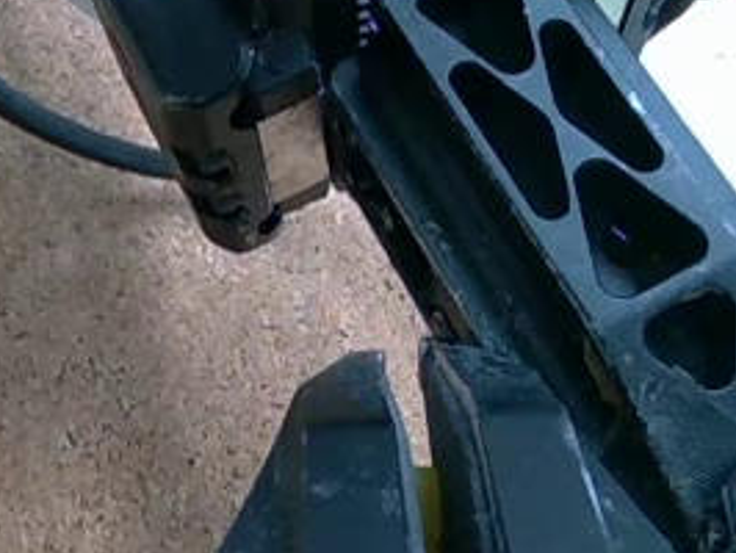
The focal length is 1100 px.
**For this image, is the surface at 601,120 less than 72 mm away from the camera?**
No.

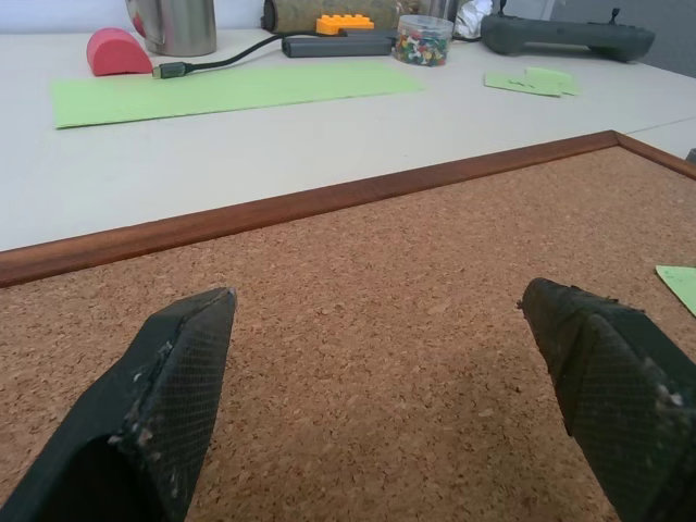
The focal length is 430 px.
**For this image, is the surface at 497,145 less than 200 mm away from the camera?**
No.

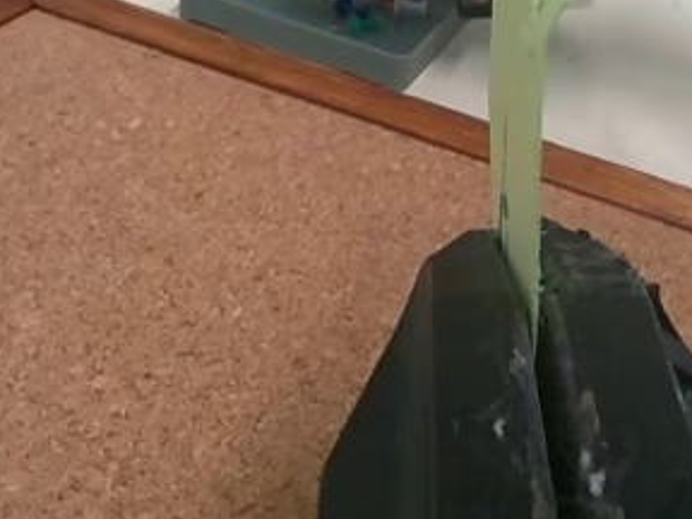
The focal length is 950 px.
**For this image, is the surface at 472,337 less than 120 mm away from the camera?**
Yes.

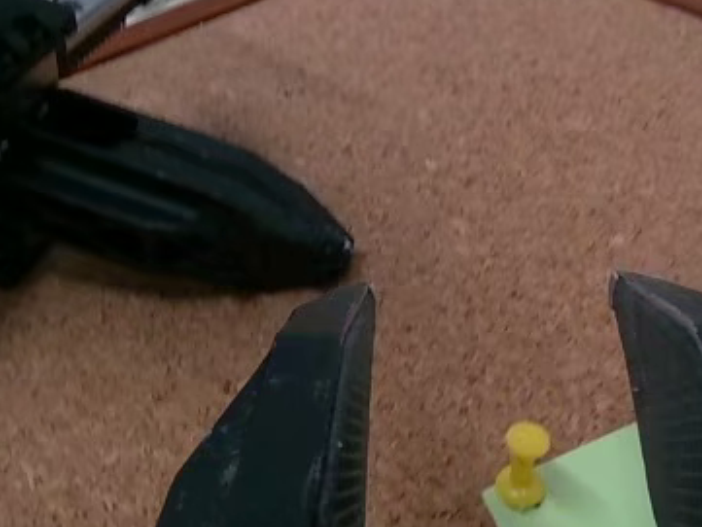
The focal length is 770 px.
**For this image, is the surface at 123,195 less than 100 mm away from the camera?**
No.

